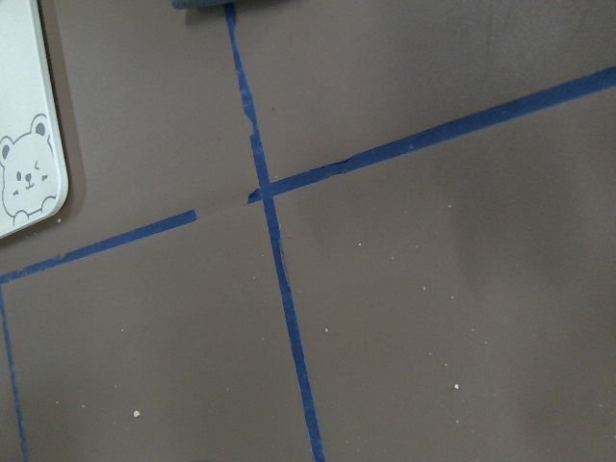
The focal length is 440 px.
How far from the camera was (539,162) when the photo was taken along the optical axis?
247 mm

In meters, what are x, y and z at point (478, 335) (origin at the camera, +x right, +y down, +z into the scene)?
(0.101, 0.063, 0.265)

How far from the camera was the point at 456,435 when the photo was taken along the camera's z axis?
0.27 meters

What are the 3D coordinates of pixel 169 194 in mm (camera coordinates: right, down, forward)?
(-120, -30, 384)

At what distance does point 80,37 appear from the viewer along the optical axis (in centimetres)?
43.7

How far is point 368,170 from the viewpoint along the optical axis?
0.30 m

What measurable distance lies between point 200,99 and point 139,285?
0.18m

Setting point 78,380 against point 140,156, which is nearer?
point 140,156

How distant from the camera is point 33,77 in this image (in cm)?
47.0

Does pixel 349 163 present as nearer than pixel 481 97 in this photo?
No

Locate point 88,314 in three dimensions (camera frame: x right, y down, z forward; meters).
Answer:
(-0.221, 0.085, 0.445)

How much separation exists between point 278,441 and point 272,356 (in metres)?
0.07

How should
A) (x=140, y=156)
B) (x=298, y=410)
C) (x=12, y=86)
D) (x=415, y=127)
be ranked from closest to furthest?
(x=415, y=127) < (x=298, y=410) < (x=140, y=156) < (x=12, y=86)

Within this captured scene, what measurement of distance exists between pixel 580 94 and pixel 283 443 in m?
0.30

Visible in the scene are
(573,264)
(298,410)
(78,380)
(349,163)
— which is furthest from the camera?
(78,380)

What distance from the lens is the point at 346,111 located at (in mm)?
301

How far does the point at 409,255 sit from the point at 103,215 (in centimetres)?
30.0

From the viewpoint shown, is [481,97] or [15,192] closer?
[481,97]

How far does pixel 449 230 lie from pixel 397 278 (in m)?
0.04

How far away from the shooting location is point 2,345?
0.53 meters

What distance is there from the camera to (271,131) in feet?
1.09

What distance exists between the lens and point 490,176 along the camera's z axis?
25.9cm

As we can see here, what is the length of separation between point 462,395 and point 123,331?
1.006ft
